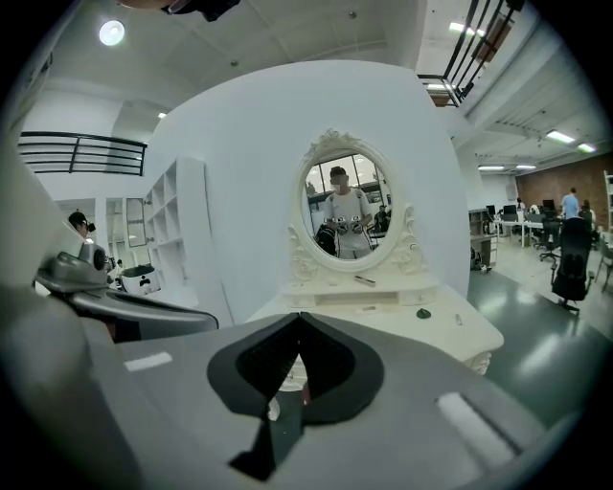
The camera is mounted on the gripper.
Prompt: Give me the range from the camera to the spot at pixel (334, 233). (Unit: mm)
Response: 739 mm

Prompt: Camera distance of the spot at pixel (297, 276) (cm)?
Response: 79.9 cm

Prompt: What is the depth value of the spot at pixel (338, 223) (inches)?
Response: 28.6 in

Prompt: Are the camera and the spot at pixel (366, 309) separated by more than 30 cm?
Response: yes

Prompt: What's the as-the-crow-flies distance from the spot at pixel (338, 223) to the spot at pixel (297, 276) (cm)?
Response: 36.6 cm

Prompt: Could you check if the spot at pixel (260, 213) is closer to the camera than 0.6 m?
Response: no

